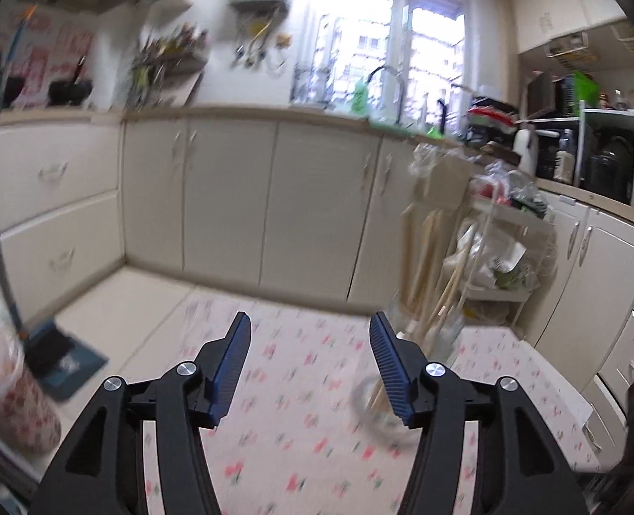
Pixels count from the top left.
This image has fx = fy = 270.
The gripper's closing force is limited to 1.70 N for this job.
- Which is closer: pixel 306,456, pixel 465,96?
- Pixel 306,456.
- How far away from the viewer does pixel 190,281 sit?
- About 114.7 cm.
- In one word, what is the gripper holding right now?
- Nothing
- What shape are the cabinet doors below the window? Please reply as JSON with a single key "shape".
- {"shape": "rectangular"}
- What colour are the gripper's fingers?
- The gripper's fingers are black.
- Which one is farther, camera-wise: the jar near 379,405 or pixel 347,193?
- Pixel 347,193.
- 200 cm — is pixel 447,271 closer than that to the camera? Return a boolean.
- True
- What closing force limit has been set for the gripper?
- The closing force limit is 1.70 N.
